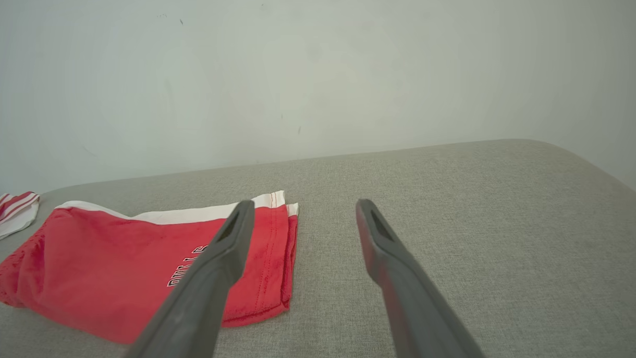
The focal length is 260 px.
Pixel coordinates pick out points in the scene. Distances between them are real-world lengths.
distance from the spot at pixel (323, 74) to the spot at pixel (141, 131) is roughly 446 millimeters
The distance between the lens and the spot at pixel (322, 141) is 571 millimeters.
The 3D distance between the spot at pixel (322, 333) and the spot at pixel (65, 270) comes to 231 millimeters.
